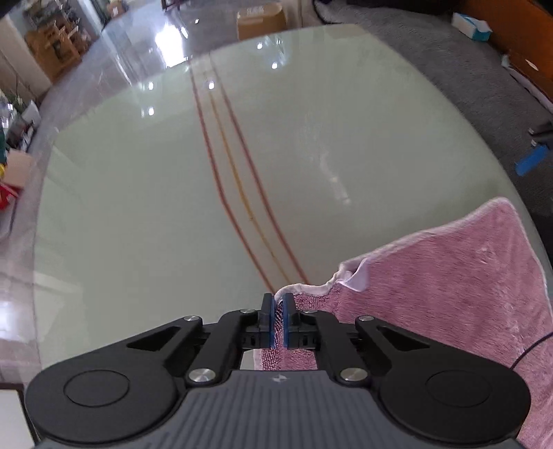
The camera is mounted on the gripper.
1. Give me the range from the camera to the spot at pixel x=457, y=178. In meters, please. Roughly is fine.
The camera is 0.23 m from the spot at pixel x=457, y=178.
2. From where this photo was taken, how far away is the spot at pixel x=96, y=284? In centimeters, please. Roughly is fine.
Depth: 23 cm.
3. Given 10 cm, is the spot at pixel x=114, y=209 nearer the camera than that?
Nope.
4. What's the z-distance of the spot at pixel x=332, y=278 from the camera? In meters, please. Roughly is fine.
I'd estimate 0.20 m.
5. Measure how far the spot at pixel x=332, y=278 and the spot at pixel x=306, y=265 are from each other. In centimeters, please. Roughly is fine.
About 3 cm apart.
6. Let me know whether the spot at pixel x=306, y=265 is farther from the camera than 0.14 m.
Yep.
